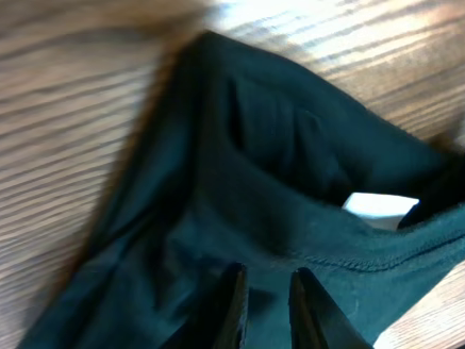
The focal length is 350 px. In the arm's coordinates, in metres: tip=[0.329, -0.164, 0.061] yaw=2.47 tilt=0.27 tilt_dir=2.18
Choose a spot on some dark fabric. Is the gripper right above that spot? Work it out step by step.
Dark fabric: pixel (262, 147)
Going straight down, the gripper lands at: (234, 173)
Error right in the picture ≈ 0.013 m
Error up in the picture ≈ 0.006 m
Picture right, in the arm's axes = (cos(yaw), sin(yaw)) = (cos(2.47), sin(2.47)) = (-0.783, 0.622)
Picture up, in the arm's axes = (-sin(yaw), cos(yaw)) = (-0.622, -0.783)
Move = error right × picture right + error up × picture up = 0.013 × (-0.783, 0.622) + 0.006 × (-0.622, -0.783) = (-0.014, 0.003) m
New position = tip + move = (0.329, -0.164) + (-0.014, 0.003) = (0.315, -0.161) m
Distance to move = √((-0.014)² + 0.003²) = 0.014 m
Lined up (within 0.02 m)? 0.014 < 0.02, so yes
